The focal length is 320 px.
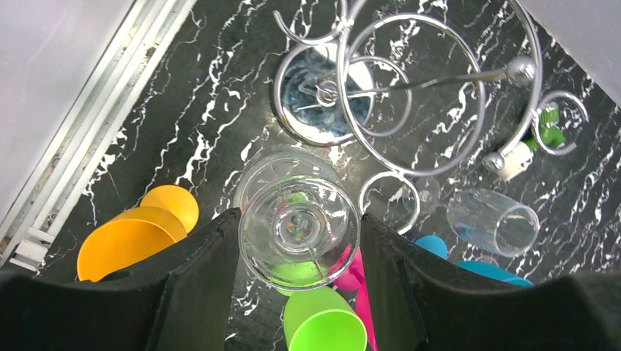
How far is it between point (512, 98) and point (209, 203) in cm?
50.7

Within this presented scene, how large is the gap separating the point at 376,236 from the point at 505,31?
541 mm

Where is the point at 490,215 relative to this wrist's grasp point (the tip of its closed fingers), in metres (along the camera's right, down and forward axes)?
(0.201, 0.022, 0.188)

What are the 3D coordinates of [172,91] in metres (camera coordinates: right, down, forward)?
(-0.168, -0.110, 0.400)

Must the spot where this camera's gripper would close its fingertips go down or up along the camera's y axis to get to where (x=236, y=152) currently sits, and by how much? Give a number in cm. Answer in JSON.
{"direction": "up", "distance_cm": 5.3}

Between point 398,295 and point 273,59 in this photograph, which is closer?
point 398,295

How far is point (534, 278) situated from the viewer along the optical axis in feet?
1.95

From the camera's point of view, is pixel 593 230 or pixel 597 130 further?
pixel 593 230

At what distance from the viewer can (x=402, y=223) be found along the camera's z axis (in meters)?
0.51

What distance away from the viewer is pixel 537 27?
502 millimetres

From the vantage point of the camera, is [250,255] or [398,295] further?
[250,255]

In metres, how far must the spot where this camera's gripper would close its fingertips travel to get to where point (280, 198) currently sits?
0.02

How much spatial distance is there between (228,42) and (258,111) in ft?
0.31

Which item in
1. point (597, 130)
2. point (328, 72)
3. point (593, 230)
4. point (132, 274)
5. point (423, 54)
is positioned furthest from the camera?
point (593, 230)

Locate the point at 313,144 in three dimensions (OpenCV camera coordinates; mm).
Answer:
(11, -48, 443)

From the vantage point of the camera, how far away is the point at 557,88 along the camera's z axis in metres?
0.53

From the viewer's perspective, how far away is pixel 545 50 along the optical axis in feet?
1.69

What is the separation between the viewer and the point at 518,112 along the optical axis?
1.713ft

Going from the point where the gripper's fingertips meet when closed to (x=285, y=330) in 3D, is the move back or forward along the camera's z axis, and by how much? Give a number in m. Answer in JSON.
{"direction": "forward", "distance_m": 0.190}

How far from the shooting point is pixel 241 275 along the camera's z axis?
46.2 cm

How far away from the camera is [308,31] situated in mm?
423

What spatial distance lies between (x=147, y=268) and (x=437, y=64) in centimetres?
50.1

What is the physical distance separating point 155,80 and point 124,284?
391mm

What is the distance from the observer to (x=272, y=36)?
1.359 feet

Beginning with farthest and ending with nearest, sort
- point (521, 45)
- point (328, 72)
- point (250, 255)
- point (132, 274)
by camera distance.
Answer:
point (521, 45) → point (328, 72) → point (250, 255) → point (132, 274)

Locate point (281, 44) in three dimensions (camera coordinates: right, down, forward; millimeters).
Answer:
(-31, -178, 418)

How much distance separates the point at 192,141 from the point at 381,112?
0.883 ft
